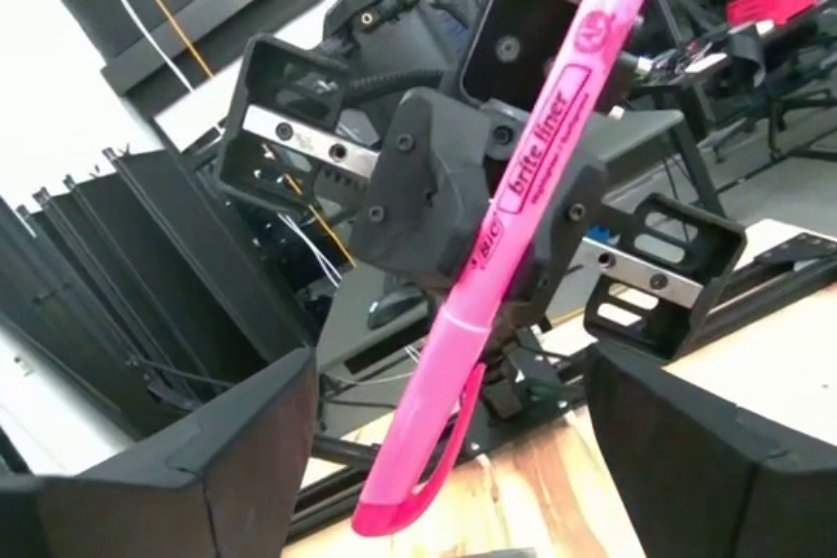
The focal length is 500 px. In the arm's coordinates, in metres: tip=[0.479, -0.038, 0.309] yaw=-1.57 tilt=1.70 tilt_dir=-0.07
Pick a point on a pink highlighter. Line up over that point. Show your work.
Pink highlighter: at (502, 247)
Where the gripper would land: (458, 377)
Offset right in the image: about 0.021 m
Offset up in the image: about -0.009 m, ignoring height (the point only appears above the landing spot because of the viewpoint)
Image right, in the arm's axes = (cos(yaw), sin(yaw)) = (cos(-1.57), sin(-1.57)) = (0.001, -1.000)
Image up, in the arm's axes = (-sin(yaw), cos(yaw)) = (1.000, 0.001)
Move = offset right * image right + offset up * image up = 0.021 * (0.001, -1.000) + (-0.009) * (1.000, 0.001) = (-0.009, -0.021) m
Goal = tip + move = (0.479, -0.038) + (-0.009, -0.021) = (0.470, -0.059) m
Distance to move = sqrt((-0.009)^2 + (-0.021)^2) = 0.023 m
Lined up before moving (within 0.02 m)? 0.023 >= 0.02, so no
